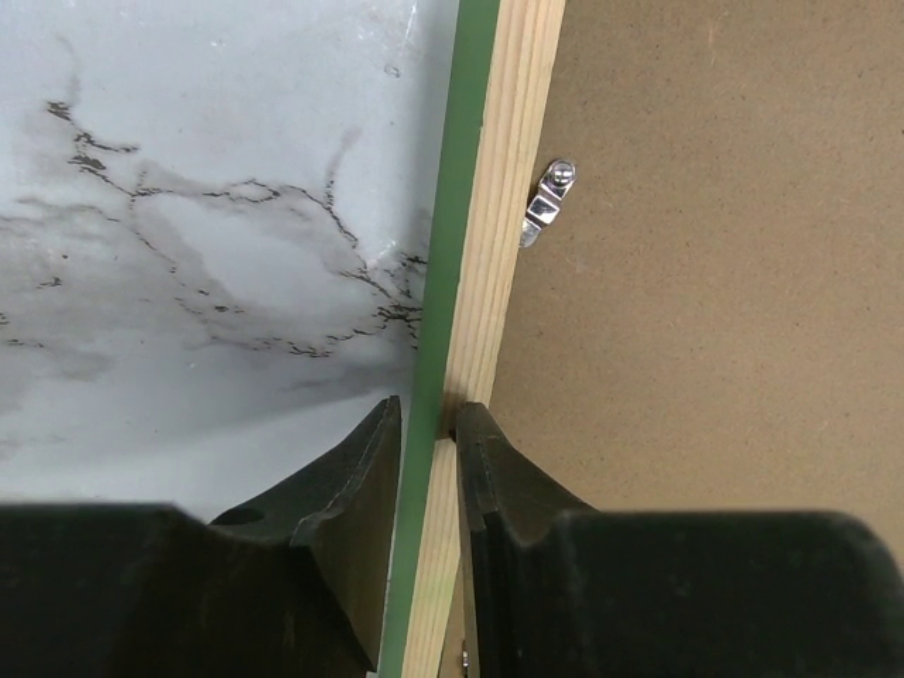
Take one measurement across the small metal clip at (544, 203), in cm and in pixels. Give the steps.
Actual size ≈ 2.6 cm
Opposite edges: (523, 246), (567, 161)
Apparent size = √((567 − 523)² + (246 − 161)²) = 96 px
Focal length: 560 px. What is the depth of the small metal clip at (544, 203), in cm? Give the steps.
Depth = focal length × actual size ÷ apparent size = 560 × 2.6 ÷ 96 = 15.2 cm
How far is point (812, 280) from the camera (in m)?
0.208
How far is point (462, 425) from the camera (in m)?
0.121
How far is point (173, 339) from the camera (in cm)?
13.2
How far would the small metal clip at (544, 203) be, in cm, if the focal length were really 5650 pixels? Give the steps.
Depth = focal length × actual size ÷ apparent size = 5650 × 2.6 ÷ 96 = 153.0 cm
